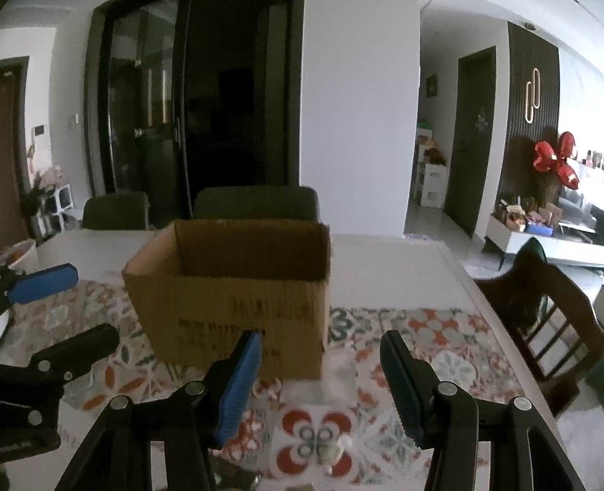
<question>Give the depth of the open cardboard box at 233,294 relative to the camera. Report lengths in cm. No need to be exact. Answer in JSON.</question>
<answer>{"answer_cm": 25}</answer>
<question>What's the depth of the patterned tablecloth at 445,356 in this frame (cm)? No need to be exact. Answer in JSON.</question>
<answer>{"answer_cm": 33}</answer>
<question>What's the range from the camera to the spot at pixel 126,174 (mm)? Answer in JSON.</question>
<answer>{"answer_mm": 1634}</answer>
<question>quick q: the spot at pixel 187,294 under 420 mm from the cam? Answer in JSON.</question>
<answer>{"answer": true}</answer>
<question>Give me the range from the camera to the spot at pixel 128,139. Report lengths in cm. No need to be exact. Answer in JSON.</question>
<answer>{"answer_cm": 152}</answer>
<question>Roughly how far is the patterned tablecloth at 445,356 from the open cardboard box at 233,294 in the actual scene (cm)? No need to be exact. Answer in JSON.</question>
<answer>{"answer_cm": 30}</answer>
